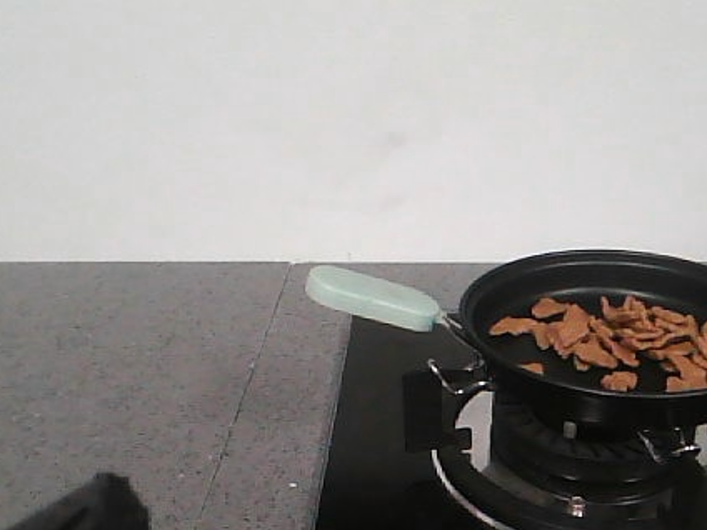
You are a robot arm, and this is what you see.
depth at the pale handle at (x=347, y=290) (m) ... 0.38
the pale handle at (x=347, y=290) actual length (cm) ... 6
